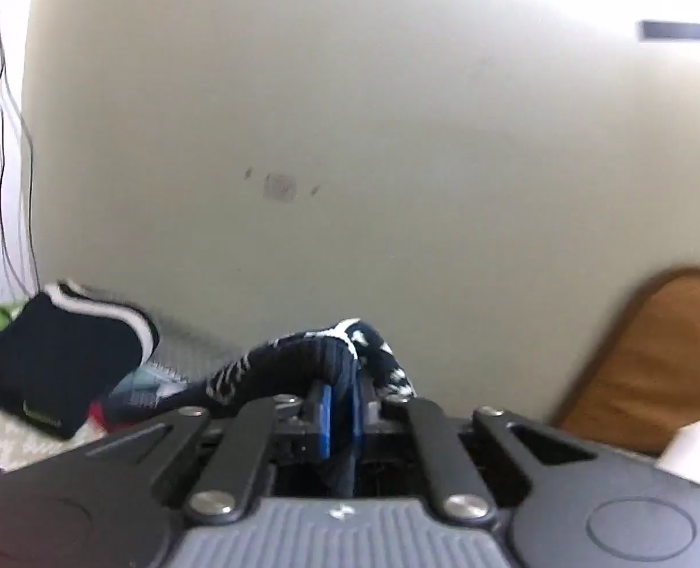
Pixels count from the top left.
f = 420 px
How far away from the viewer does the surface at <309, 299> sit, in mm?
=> The surface at <309, 299> sits about 677 millimeters away.
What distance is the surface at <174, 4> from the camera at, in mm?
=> The depth is 597 millimeters.
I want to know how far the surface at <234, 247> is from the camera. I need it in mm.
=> Somewhere near 694 millimeters.
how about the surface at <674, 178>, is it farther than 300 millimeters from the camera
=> Yes.
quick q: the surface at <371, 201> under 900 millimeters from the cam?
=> Yes.
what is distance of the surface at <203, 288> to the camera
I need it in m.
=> Estimated at 0.742 meters.
